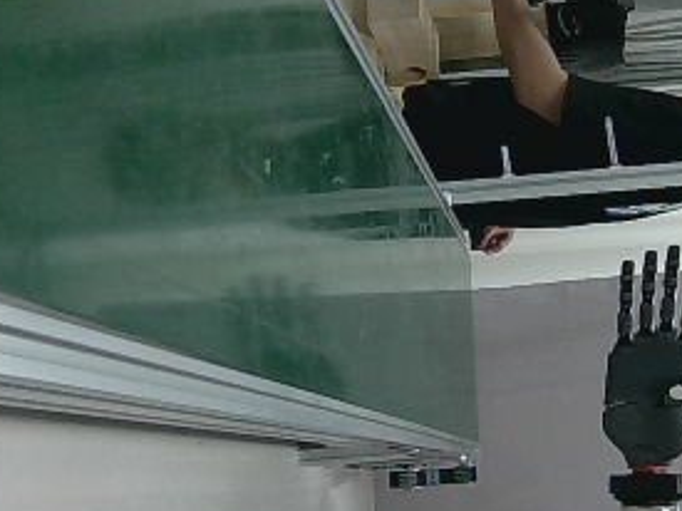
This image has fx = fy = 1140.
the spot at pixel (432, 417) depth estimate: 110 cm.
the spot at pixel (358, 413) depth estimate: 76 cm.
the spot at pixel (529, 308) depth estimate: 180 cm.
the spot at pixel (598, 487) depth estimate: 173 cm.
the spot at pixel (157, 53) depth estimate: 42 cm.
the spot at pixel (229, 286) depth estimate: 49 cm.
